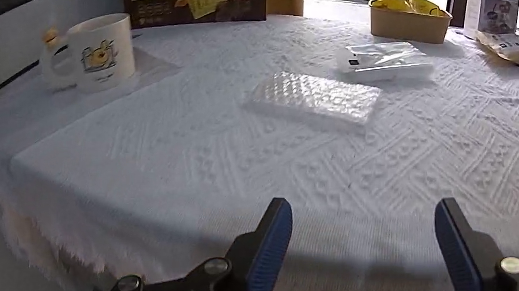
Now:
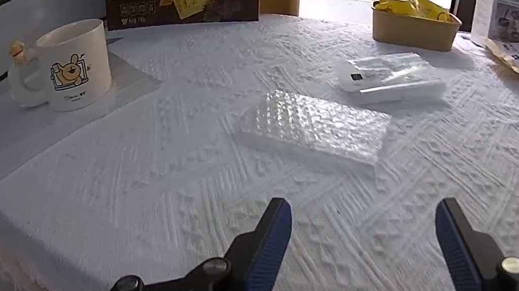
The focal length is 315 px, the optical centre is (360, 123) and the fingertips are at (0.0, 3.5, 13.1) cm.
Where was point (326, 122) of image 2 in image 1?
[324, 93]
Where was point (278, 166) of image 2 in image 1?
[283, 126]
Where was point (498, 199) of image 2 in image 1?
[475, 154]
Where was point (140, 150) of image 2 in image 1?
[164, 117]
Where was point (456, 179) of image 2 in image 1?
[437, 137]
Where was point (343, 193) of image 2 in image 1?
[337, 145]
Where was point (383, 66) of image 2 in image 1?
[376, 51]
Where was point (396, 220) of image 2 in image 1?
[381, 164]
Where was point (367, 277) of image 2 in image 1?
[353, 203]
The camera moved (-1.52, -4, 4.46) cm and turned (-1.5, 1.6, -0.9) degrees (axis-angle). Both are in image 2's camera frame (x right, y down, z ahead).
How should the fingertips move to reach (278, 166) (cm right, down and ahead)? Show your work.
In image 1: (283, 126)
Lens distortion: small
Without the rotation = (283, 126) rotated by (1.5, -1.6, 0.9) degrees = (274, 116)
Parallax in y = 116 − 166 = -50 px
Pixels from centre = 116 − 123 = -7 px
Depth = (focal length × move down − pixels from centre × move ahead) ÷ parallax = (315 × (-4) − (-7) × 4.46) ÷ (-50) = (-1260 − (-31.22)) ÷ (-50) = -1228.78 ÷ (-50) = 24.6 cm
Right of the camera ≈ -6.7 cm
Down from the camera ≈ 3.5 cm
Offset = (right, down, depth) − fingertips = (-6.7, 3.5, 24.6) − (0.0, 3.5, 13.1) = (-6.7, 0.0, 11.5) cm
Between the fingers? no
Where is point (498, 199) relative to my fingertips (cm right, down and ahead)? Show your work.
In image 1: (475, 154)
Lens distortion: too large to triangulate
Estimated depth ≈ 23.5 cm
Right of the camera ≈ 11.3 cm
Down from the camera ≈ 6.2 cm
Offset = (right, down, depth) − fingertips = (11.3, 6.2, 23.5) − (0.0, 3.5, 13.1) = (11.3, 2.7, 10.4) cm
Between the fingers? no
